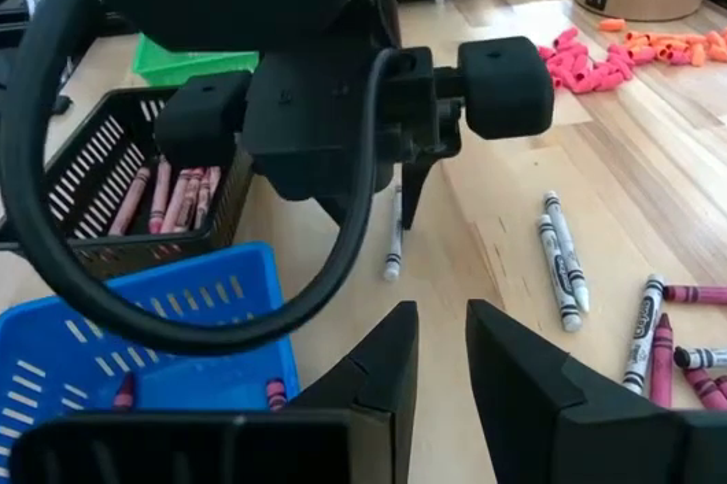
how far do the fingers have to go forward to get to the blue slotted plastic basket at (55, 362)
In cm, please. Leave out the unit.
6.6
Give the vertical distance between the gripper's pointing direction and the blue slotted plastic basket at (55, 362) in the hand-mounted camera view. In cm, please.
6.2 down
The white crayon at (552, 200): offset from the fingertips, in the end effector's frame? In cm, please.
8.4 right, 2.2 down, 18.3 forward
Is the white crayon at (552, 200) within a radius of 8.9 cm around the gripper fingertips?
no
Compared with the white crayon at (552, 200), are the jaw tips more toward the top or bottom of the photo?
bottom
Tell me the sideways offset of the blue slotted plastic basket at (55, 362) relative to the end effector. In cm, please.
16.3 left
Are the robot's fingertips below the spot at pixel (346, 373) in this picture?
no
